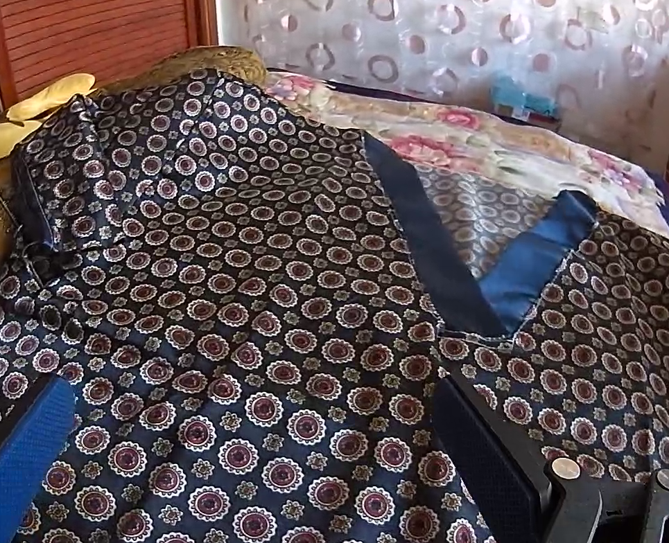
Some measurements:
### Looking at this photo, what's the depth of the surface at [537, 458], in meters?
0.077 m

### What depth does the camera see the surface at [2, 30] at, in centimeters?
54.2 cm

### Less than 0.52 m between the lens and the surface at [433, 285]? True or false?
true

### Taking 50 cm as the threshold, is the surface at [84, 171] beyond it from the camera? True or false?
false

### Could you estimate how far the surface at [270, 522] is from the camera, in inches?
5.0 in

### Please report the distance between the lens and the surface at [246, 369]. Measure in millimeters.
176 mm

